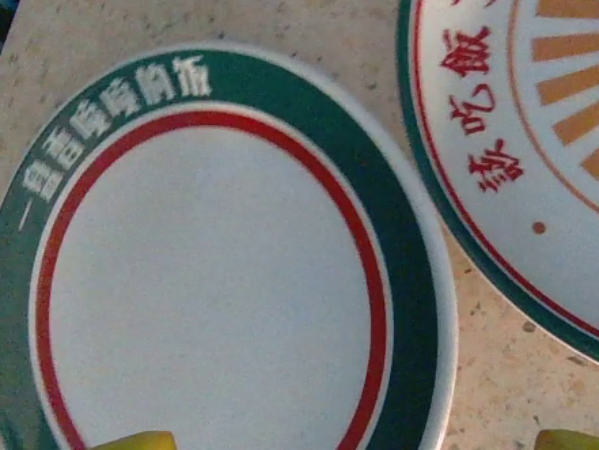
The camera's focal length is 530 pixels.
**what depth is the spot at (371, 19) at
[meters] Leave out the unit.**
0.170

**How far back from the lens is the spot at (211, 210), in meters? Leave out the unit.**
0.187

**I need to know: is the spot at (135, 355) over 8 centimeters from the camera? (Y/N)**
Y

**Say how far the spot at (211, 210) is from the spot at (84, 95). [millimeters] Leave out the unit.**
60

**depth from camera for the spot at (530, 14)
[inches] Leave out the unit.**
5.6

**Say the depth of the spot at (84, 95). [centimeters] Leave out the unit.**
19.6

